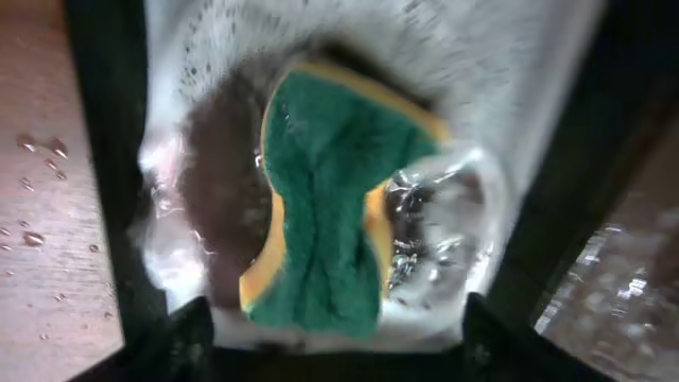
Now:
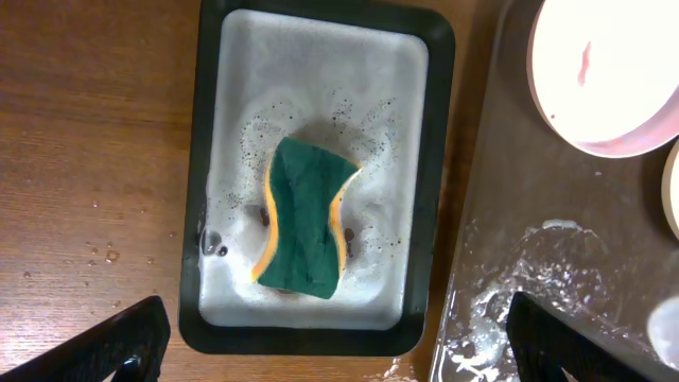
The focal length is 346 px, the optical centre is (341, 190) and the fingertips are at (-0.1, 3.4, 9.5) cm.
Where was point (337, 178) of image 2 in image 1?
[393, 161]
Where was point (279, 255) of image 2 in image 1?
[285, 281]
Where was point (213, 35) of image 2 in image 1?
out of view
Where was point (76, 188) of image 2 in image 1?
out of view
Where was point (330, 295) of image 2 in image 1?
[366, 333]
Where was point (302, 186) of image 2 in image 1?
[327, 171]
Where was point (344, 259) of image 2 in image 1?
[391, 281]
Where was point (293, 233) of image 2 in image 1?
[309, 243]
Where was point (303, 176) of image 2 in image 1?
[329, 155]
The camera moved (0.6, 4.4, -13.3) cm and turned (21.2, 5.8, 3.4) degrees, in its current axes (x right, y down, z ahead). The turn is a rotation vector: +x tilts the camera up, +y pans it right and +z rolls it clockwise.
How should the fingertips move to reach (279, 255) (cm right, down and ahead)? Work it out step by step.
In image 1: (285, 281)
Lens distortion: small
Corrected for the turn = (285, 281) rotated by (-21.2, -5.8, -3.4) degrees = (244, 451)
Shift in y = 451 − 255 = 196 px
Pixels from centre = 451 − 190 = 261 px
Depth = (focal length × move down − pixels from centre × move ahead) / shift = (346 × 4.4 − 261 × (-13.3)) / 196 = (1522.4 − (-3471.3)) / 196 = 4993.7 / 196 = 25.5 cm
Right of the camera = (x − centre x) × depth / focal length = (279 − 341) × 25.5 / 346 = -4.6 cm
Down from the camera = (y − centre y) × depth / focal length = (255 − 190) × 25.5 / 346 = 4.8 cm
From the fingertips = (right, down, depth) − fingertips = (-4.6, 4.8, 25.5) − (-0.1, 3.4, 9.5) = (-4.5, 1.4, 16.0) cm
Would the fingertips close on that exact spot? no
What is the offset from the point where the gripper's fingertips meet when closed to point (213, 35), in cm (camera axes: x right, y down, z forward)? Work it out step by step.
In image 1: out of view, so can't triangulate
Depth by eye ≈ 26.8 cm
Right of the camera = (x − centre x) × depth / focal length = (213 − 341) × 26.8 / 346 = -9.9 cm
Down from the camera = (y − centre y) × depth / focal length = (35 − 190) × 26.8 / 346 = -12.0 cm
From the fingertips = (right, down, depth) − fingertips = (-9.9, -12.0, 26.8) − (-0.1, 3.4, 9.5) = (-9.8, -15.4, 17.3) cm
Would the fingertips close on that exact spot? no
